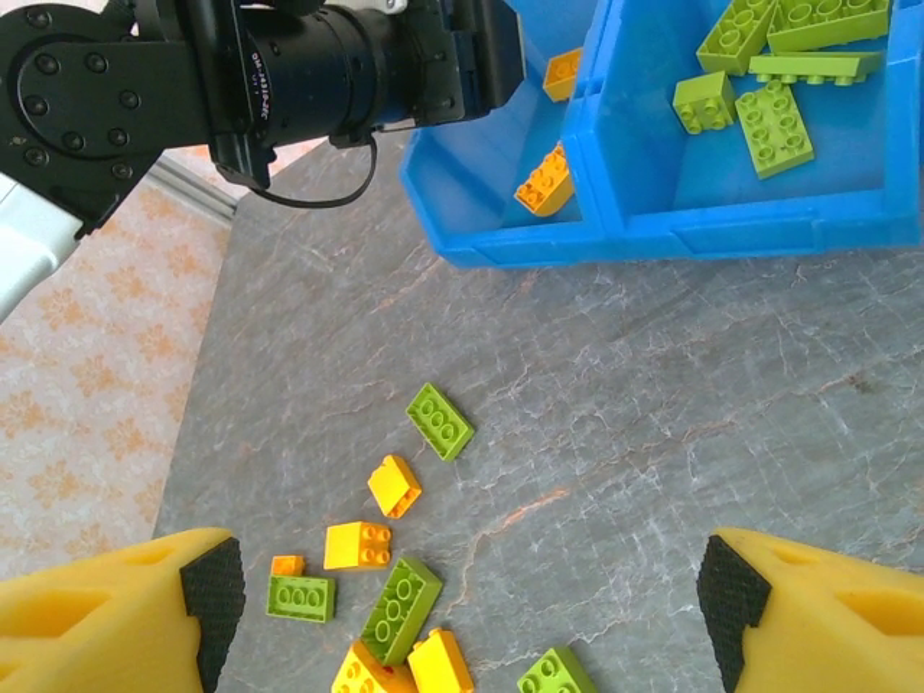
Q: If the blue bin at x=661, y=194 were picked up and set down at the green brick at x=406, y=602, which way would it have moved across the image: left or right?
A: left
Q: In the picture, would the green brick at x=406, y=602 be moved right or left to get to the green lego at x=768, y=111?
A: right
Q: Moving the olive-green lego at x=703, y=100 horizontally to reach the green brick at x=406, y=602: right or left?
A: left
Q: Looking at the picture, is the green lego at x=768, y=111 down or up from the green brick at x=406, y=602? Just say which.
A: up
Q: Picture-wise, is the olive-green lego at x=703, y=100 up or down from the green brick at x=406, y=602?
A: up
